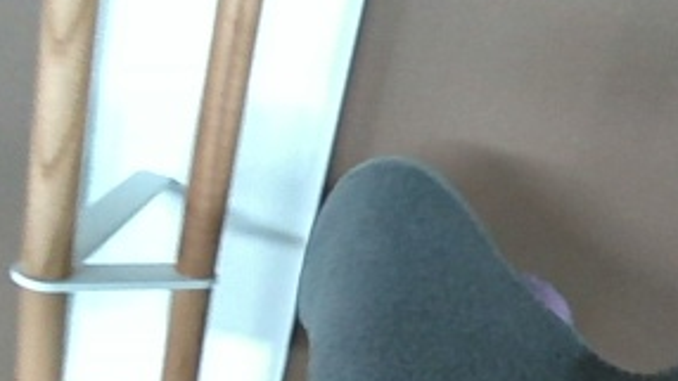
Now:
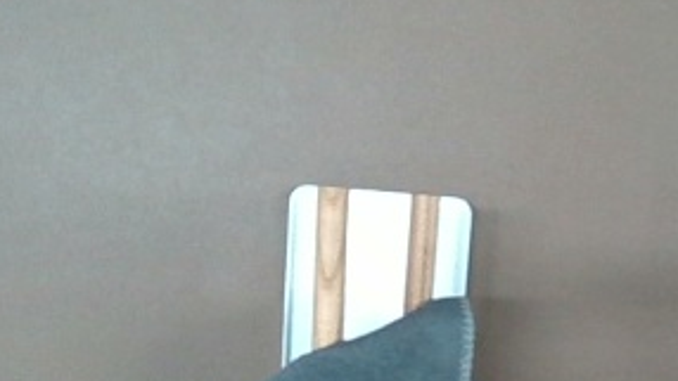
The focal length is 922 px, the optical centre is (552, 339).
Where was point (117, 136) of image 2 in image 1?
out of view
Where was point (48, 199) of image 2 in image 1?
out of view
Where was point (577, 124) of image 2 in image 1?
out of view
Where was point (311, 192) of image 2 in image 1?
out of view
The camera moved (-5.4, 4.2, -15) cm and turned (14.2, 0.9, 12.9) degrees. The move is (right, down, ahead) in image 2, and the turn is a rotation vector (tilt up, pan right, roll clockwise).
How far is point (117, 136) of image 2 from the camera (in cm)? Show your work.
In image 1: out of view, so can't triangulate
Estimated depth ≈ 52.6 cm
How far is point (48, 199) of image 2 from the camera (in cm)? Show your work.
In image 1: out of view, so can't triangulate
Estimated depth ≈ 52.6 cm
